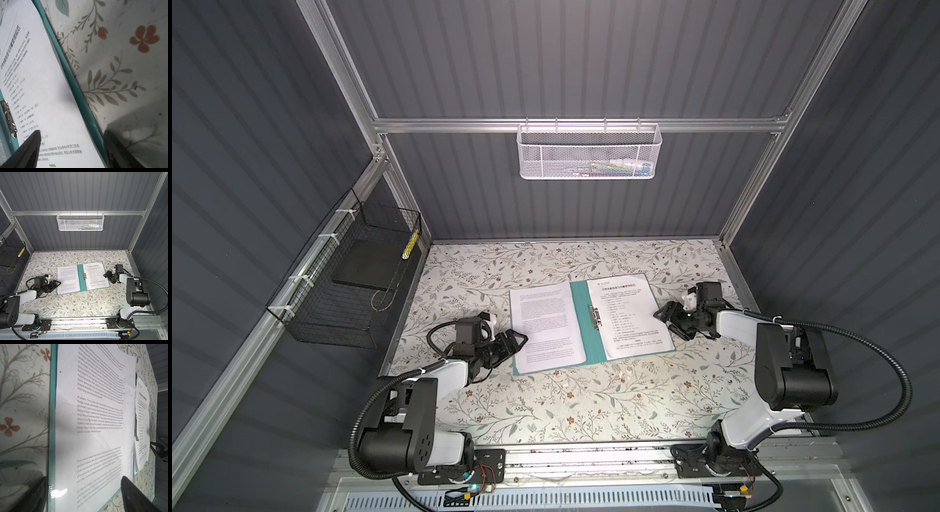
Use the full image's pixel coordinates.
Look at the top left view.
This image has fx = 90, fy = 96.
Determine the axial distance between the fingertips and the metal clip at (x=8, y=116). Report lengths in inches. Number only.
4.5
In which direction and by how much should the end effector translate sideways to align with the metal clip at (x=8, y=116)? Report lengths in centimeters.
left 15.6
